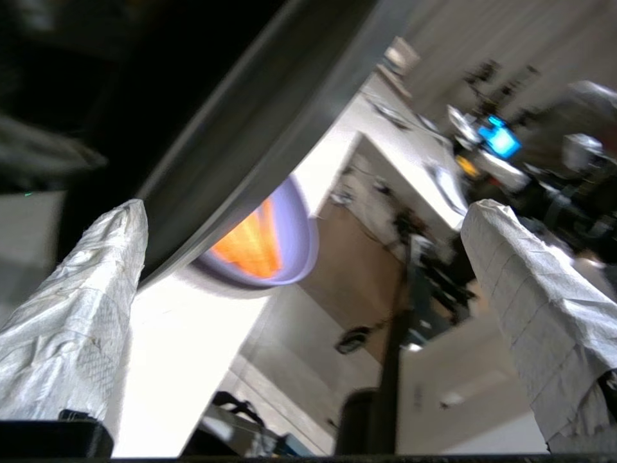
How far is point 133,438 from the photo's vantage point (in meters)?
0.219

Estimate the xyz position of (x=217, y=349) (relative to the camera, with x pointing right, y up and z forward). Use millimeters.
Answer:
(-66, -86, 296)

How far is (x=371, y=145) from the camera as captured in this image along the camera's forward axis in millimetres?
873

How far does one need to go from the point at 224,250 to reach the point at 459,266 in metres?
0.526

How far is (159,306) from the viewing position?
28.3cm

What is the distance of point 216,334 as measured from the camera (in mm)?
304

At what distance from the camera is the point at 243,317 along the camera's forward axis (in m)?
0.334

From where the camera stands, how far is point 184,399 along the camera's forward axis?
254 mm

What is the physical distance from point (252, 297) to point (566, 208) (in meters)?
0.574

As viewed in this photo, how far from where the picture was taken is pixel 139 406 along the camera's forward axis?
0.232 metres

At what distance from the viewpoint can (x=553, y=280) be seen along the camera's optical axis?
0.310 feet

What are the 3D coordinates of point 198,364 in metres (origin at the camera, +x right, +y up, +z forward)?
(-0.075, -0.091, 0.277)

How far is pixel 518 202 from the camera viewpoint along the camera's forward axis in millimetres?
761

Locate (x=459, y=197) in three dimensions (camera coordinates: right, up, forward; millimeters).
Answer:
(384, 86, 1107)
